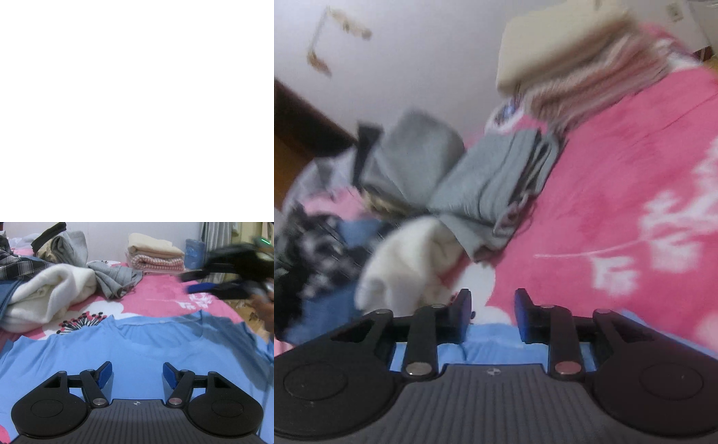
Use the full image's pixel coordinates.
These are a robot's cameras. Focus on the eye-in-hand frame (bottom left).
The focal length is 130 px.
Let me know the depth of the blue shirt at pixel (119, 345). I need it in cm. Format: JSON -> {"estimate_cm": 19.3}
Can you tell how far the spot at (192, 235) is from the camera? I need it in cm. Format: JSON -> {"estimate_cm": 103.8}
I want to know how far the spot at (158, 383) is from the camera. I need it in cm. Format: JSON -> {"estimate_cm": 15.0}
Depth of the spot at (125, 353) from the viewer? I need it in cm. Format: JSON -> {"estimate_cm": 18.3}
Quick one: the spot at (154, 236) or the spot at (84, 384), which is farther out from the camera? Format: JSON -> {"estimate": "spot at (154, 236)"}
Need the farther of the spot at (155, 367) and the spot at (147, 336) from the camera. Format: JSON -> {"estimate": "spot at (147, 336)"}
Now find how far the spot at (158, 383) is from the blue shirt at pixel (119, 345). I need it in cm. Format: JSON -> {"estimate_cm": 8.1}
